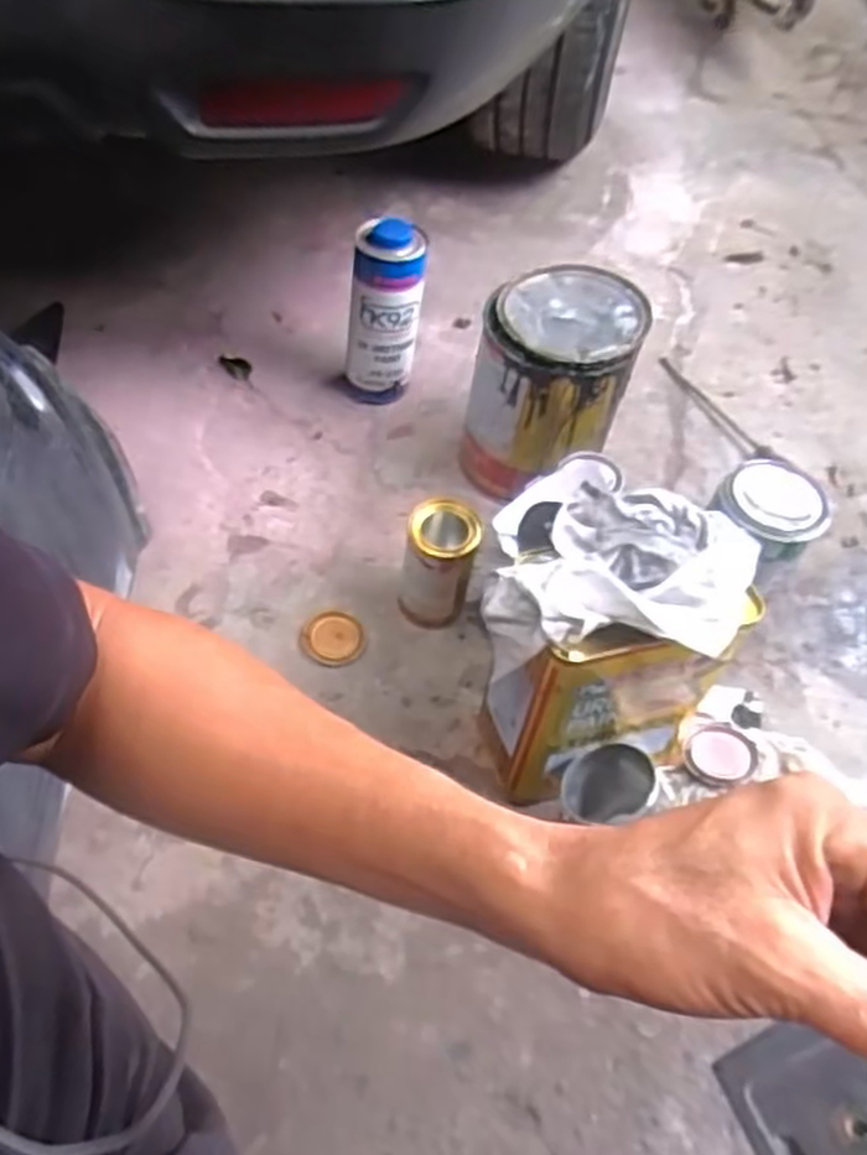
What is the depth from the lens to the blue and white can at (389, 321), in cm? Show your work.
Opposite edges: (393, 216), (376, 404)
Real size across the view ≈ 22.8 cm
Apparent size = √((393 - 376)² + (404 - 216)²) = 189 px
Focal length ≈ 900 px
Depth = focal length · real size / apparent size = 900 · 22.8 / 189 = 108.6 cm
